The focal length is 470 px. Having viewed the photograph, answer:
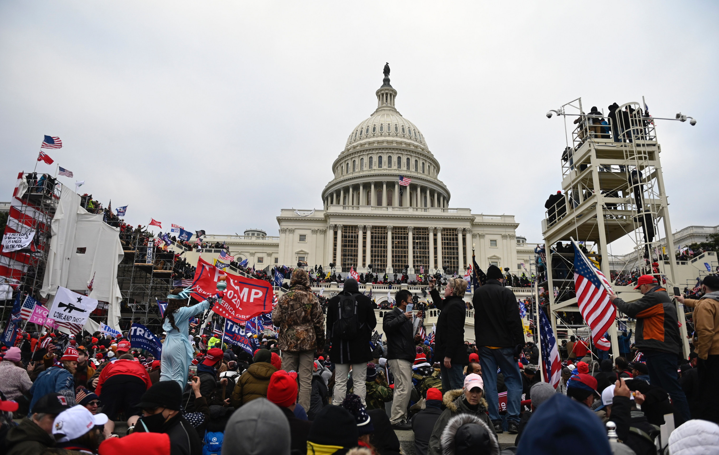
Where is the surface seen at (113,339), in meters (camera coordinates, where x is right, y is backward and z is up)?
(-8.24, -15.86, -3.73)

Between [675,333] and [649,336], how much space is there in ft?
1.42

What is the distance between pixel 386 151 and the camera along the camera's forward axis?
7762 cm

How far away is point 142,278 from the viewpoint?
31.5 meters

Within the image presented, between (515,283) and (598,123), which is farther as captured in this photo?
(515,283)

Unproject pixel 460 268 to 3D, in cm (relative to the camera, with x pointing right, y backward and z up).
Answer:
(1210, -5694, -497)

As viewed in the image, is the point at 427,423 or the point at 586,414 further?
the point at 427,423

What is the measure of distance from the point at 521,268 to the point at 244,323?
57221 millimetres

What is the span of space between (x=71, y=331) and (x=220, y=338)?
4965 mm

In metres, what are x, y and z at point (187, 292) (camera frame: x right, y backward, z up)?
(-2.76, -7.62, -1.04)

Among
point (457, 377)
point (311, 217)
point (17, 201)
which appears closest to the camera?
point (457, 377)

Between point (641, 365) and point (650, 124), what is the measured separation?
33.7 feet

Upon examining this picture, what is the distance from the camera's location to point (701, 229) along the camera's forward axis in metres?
62.6

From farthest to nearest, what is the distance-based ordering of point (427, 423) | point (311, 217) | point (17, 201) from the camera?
point (311, 217), point (17, 201), point (427, 423)

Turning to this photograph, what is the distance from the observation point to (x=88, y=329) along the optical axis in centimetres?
2212

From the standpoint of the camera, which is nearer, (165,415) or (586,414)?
(586,414)

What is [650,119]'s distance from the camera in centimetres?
1527

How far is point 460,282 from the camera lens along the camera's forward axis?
7.45 metres

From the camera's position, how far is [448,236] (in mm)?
59531

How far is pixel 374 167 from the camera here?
3000 inches

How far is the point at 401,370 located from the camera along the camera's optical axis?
7504 mm

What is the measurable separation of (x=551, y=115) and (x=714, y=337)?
41.1 feet

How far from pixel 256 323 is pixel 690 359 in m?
11.8
